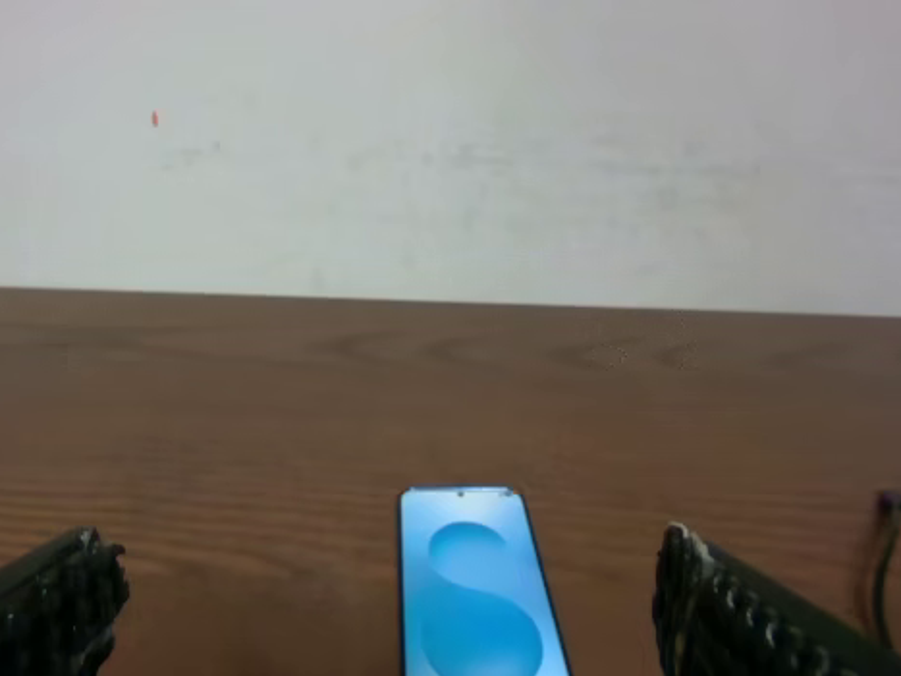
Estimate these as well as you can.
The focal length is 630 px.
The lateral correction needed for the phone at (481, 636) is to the right.
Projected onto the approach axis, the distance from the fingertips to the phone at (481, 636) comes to 130mm.
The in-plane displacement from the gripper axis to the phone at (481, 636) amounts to 40mm right and 175mm down.
